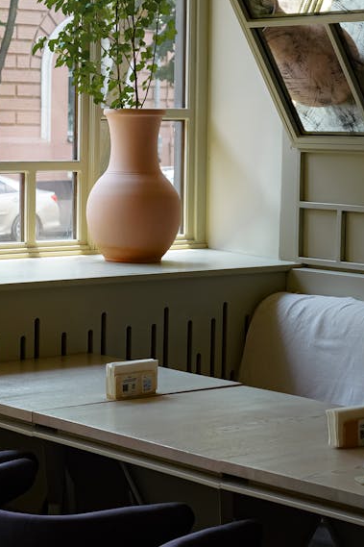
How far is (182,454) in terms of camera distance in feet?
9.24

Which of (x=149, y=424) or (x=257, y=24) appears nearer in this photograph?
(x=149, y=424)

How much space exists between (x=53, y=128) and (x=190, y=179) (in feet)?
2.31

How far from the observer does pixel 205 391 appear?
139 inches

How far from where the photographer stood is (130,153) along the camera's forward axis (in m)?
4.58

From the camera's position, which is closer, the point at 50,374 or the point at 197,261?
the point at 50,374

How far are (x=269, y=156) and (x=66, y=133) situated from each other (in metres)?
0.79

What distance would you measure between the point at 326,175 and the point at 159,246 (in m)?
0.66

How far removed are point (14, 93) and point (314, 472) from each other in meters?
2.50

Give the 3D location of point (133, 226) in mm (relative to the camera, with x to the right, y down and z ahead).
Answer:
(-168, -165, 4558)

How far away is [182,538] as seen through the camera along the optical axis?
2486 mm

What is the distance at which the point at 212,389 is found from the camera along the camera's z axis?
356cm

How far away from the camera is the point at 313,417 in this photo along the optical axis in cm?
318

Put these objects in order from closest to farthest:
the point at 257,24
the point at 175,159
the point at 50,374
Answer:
the point at 50,374, the point at 257,24, the point at 175,159

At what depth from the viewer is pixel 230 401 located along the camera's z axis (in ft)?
11.1

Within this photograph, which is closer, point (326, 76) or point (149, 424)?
point (149, 424)

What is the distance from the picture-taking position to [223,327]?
182 inches

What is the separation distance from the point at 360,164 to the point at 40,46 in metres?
1.20

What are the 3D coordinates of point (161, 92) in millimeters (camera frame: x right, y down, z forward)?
(-80, -721, 5173)

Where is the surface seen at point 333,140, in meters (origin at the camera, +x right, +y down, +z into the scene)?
(0.54, -0.47, 4.62)

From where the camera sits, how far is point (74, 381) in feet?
12.0

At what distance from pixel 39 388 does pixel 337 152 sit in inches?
64.5

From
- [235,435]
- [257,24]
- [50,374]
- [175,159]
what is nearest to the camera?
[235,435]
